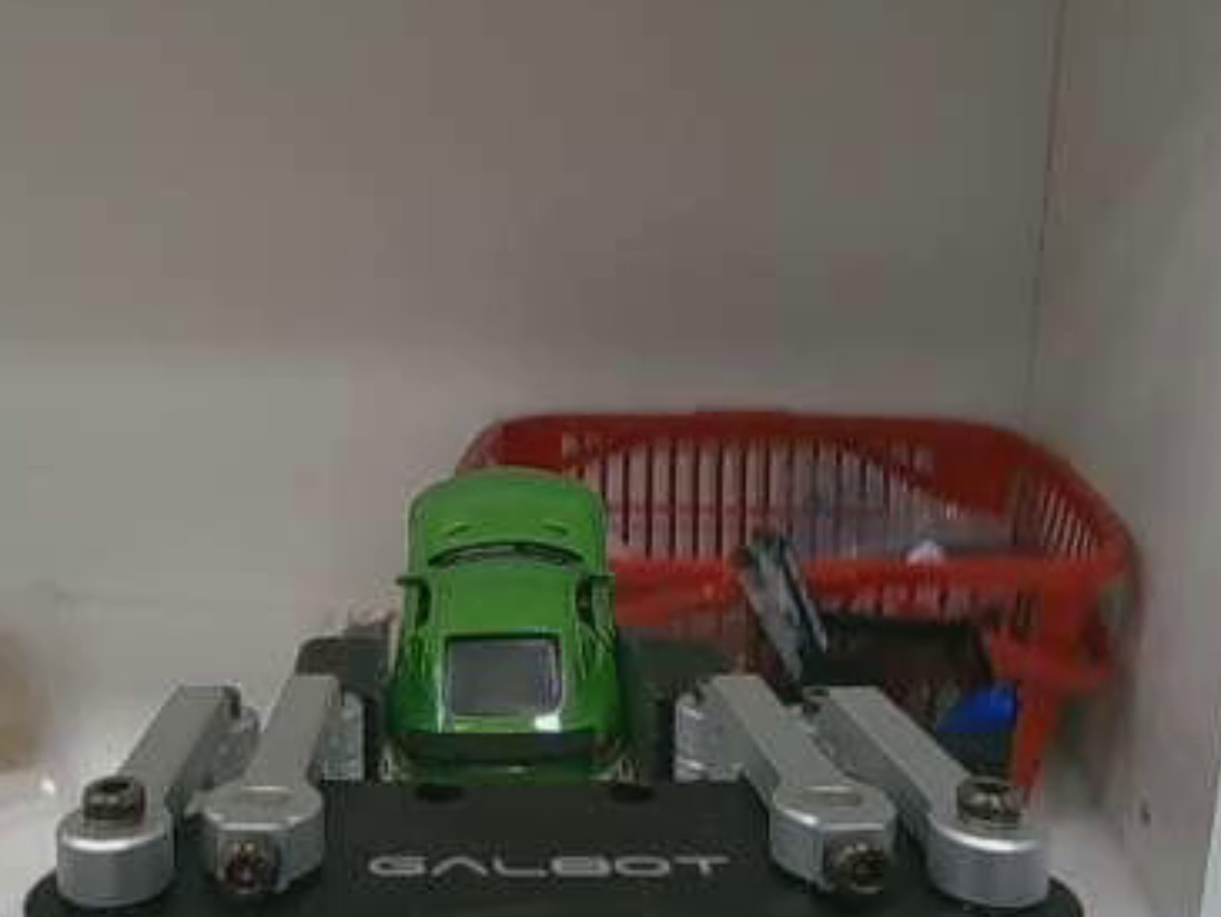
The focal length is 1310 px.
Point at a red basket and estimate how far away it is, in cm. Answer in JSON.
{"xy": [697, 483], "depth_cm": 62.5}
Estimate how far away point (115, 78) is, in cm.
63.0
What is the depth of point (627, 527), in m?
0.63
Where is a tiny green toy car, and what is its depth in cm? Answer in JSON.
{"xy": [503, 684], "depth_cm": 17.9}
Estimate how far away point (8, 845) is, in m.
0.50
